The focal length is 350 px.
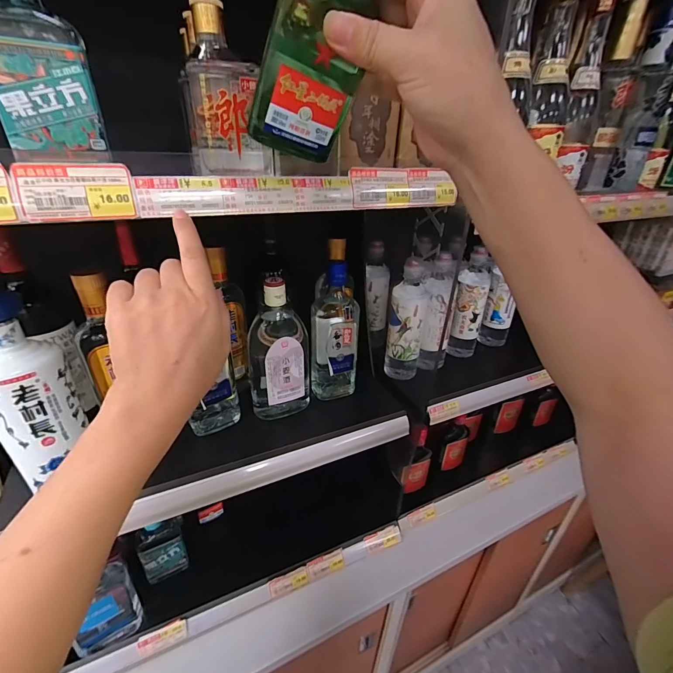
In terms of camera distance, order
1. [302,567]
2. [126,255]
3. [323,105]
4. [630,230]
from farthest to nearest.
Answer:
[630,230] → [302,567] → [126,255] → [323,105]

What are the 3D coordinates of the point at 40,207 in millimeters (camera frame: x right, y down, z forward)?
(-211, -92, 247)

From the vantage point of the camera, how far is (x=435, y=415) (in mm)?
603

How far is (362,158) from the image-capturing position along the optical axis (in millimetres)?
362

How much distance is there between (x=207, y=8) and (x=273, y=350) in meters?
0.359

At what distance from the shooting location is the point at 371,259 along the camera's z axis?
27.66 inches

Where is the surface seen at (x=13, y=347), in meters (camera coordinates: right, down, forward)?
(-0.324, 0.011, 0.348)

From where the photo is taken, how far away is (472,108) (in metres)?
0.189

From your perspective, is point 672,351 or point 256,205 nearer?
point 672,351

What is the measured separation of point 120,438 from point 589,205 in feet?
2.232

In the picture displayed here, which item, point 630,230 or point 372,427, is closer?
point 372,427

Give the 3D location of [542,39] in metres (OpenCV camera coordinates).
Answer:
(0.261, -0.375, 0.439)

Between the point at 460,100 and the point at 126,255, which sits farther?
the point at 126,255

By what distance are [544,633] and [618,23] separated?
1.911m

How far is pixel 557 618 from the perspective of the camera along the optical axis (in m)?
1.418

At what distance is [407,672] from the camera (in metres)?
1.156

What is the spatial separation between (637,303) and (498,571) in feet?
4.311

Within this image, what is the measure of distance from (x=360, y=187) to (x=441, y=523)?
2.571ft

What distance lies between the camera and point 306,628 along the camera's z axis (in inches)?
28.89

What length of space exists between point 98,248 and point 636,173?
2.802 feet

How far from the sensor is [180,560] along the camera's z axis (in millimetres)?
621

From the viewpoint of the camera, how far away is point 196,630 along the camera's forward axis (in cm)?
55.8

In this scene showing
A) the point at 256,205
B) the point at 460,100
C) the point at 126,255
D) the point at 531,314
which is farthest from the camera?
the point at 126,255
